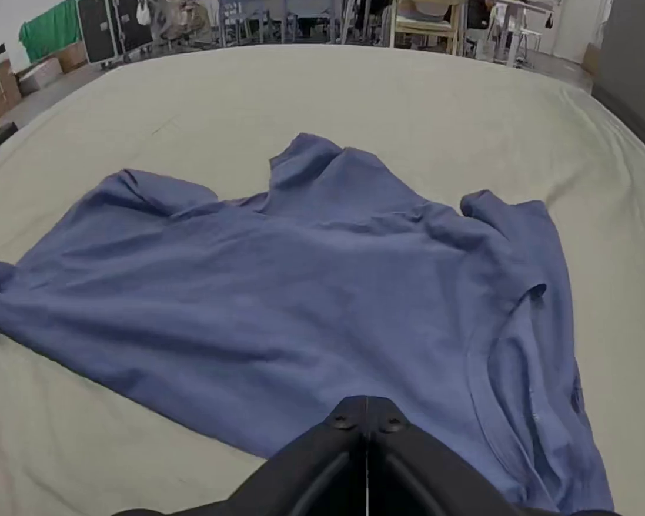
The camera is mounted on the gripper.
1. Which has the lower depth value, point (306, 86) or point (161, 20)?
point (306, 86)
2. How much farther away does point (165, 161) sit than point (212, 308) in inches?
8.1
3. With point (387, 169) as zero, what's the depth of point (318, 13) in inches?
81.6
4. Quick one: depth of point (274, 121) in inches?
21.5
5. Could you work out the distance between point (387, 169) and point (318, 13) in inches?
115.0
